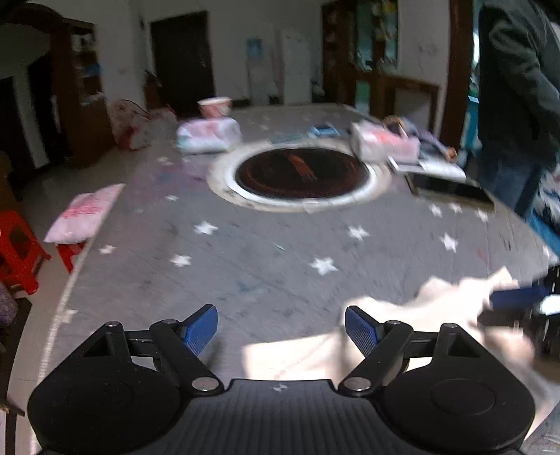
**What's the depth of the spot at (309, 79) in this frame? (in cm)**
375.5 cm

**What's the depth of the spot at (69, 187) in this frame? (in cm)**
219.5 cm

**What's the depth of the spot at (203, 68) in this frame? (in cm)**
356.4 cm

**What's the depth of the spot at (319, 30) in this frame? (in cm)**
344.9 cm

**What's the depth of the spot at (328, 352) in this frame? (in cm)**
16.3 cm

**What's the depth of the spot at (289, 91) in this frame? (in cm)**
383.1 cm

